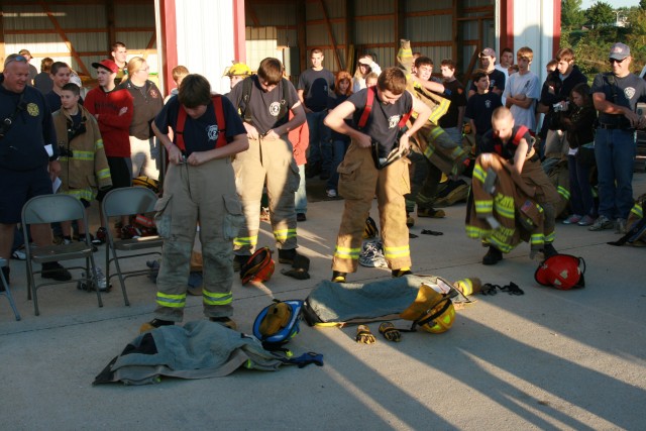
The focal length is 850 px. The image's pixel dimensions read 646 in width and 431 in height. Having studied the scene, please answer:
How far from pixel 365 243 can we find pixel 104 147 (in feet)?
10.2

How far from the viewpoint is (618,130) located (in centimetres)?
927

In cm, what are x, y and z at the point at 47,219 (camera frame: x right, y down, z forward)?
(-229, 3, 709)

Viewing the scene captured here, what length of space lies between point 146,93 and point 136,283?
3414mm

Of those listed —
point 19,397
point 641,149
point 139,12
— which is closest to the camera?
point 19,397

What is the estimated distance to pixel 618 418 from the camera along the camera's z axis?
4.63 m

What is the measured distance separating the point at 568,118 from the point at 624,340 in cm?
463

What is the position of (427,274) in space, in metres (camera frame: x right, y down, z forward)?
(0.95, 0.53, 7.70)

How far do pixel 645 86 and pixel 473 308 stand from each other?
13.5 feet

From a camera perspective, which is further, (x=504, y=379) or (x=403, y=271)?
(x=403, y=271)

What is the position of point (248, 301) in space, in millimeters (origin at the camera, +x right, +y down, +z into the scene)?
(-603, 698, 6926)

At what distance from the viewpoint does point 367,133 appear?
279 inches

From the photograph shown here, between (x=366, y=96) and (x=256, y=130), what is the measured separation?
122cm

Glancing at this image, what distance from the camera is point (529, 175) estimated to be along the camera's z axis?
7.91m

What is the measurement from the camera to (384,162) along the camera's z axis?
706cm

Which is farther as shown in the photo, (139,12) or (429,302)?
(139,12)

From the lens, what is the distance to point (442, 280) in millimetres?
6770

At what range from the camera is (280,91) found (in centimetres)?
779

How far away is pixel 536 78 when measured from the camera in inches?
478

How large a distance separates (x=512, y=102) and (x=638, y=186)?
7.11ft

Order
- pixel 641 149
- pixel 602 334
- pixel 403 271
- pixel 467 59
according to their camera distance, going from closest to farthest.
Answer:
pixel 602 334 → pixel 403 271 → pixel 641 149 → pixel 467 59

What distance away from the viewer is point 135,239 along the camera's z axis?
7184 mm

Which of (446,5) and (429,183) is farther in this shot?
(446,5)
